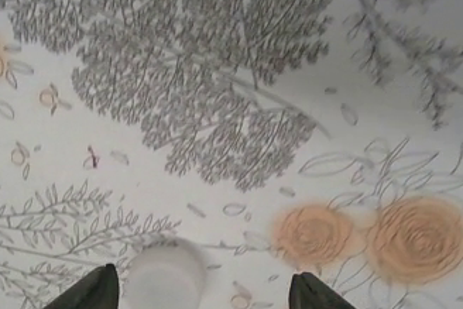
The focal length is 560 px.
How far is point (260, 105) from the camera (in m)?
0.20
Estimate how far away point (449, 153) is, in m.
0.20
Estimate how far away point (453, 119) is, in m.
0.20
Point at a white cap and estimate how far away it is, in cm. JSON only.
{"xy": [167, 277], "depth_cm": 23.0}
